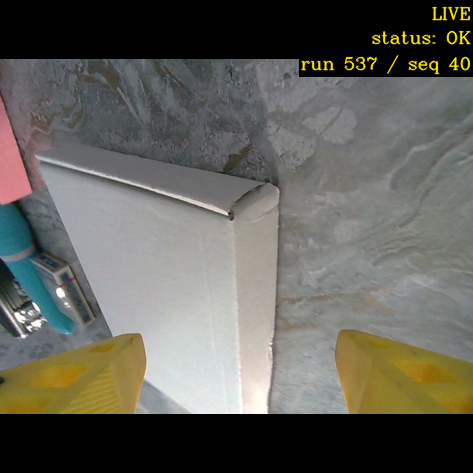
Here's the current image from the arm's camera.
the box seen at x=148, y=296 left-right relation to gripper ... left
